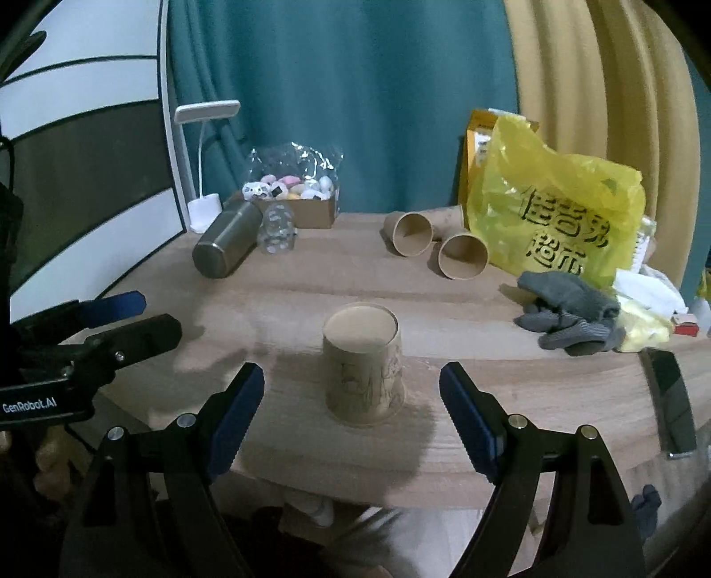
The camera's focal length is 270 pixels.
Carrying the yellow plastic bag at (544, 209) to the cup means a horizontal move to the left in the frame.
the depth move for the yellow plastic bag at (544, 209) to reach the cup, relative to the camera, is closer
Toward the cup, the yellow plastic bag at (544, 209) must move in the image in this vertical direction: down.
